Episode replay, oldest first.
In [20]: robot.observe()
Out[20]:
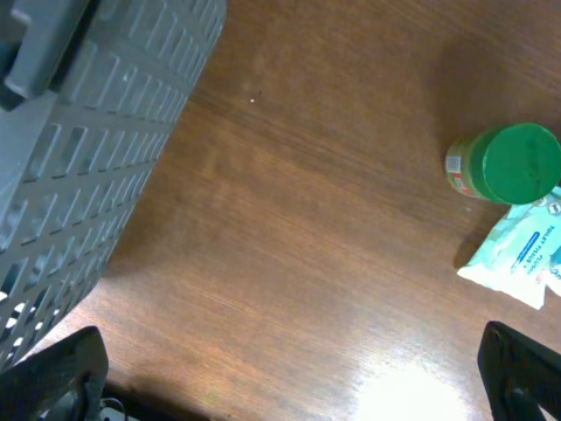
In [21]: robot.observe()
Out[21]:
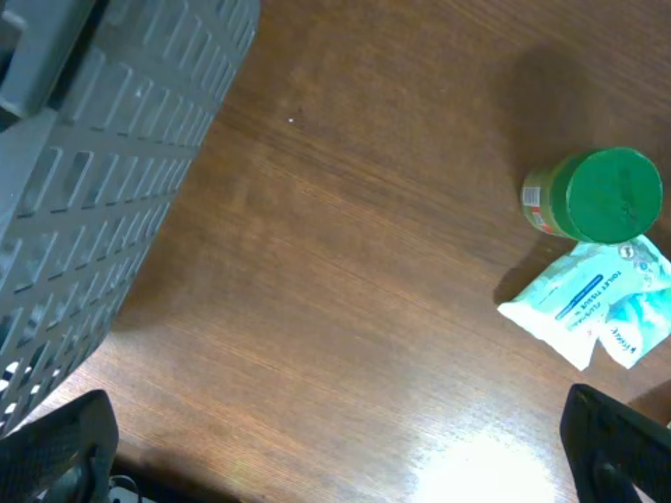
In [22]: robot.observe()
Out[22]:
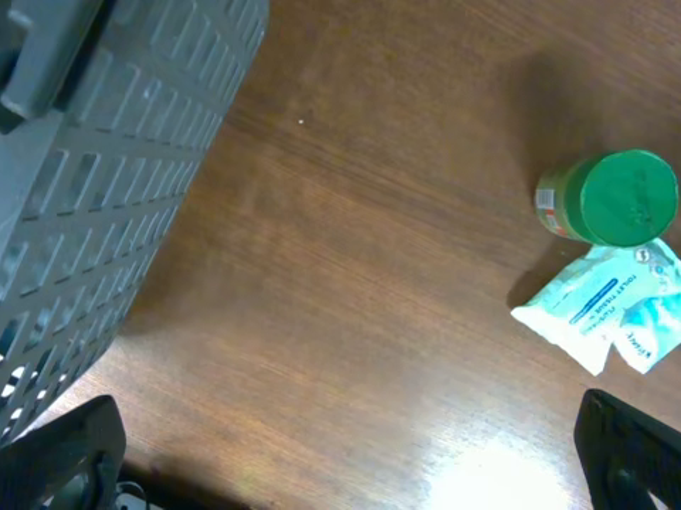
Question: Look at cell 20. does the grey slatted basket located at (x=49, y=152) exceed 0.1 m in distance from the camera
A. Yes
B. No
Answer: A

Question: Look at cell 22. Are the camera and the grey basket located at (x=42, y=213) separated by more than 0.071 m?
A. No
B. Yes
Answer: B

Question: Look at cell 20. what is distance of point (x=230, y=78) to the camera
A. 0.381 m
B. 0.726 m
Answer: A

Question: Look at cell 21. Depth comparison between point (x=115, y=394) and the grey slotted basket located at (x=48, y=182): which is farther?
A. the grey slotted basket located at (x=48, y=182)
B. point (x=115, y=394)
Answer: B

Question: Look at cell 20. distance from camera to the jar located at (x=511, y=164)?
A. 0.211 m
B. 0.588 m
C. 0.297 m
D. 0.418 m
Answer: C

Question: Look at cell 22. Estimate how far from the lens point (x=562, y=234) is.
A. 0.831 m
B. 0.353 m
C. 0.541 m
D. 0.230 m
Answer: B

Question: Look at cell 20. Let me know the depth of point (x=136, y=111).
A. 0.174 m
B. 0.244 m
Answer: B

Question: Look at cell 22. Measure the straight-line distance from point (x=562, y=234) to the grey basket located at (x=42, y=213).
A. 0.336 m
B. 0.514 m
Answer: A

